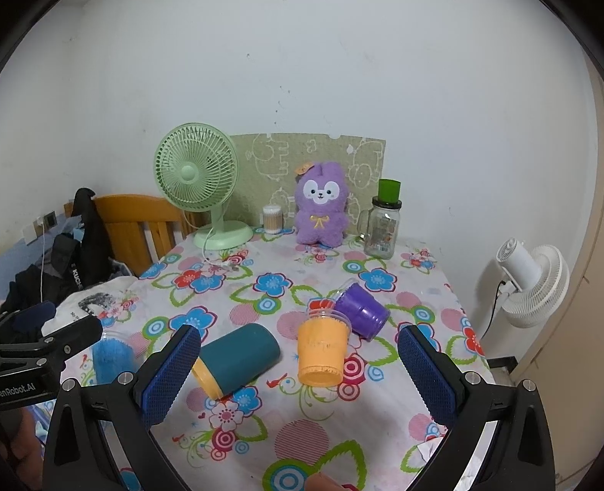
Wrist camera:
> What's the camera's distance to the surface at (354, 104)?
54.0cm.
> What's the camera's distance to the surface at (231, 112)?
58.9cm.
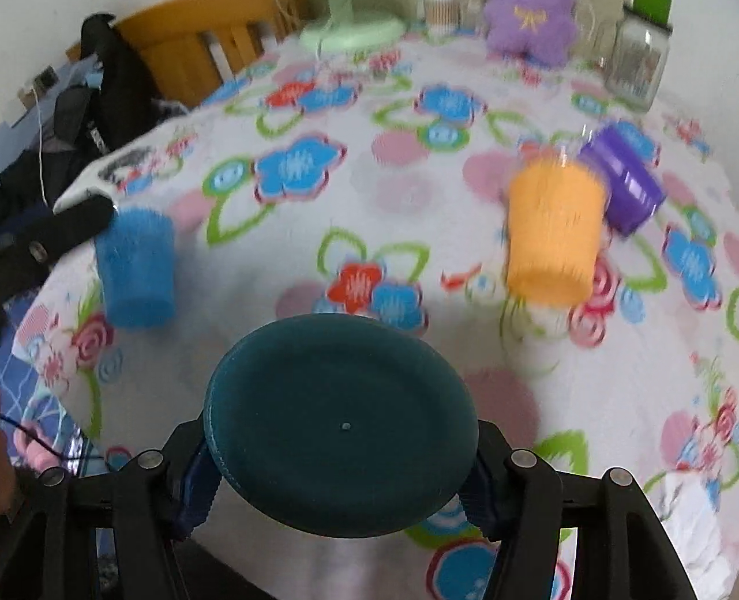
> What's the camera's distance to the surface at (584, 355)?
19.1cm.
> What's the camera's distance to the surface at (183, 487)?
6.4cm.
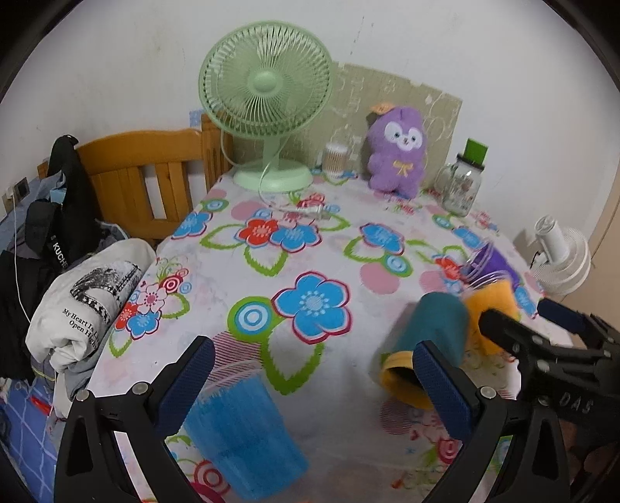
> What's the camera's distance to the surface at (349, 248)?
33.3cm.
> What's the camera's distance to the surface at (116, 291)?
33.8cm.
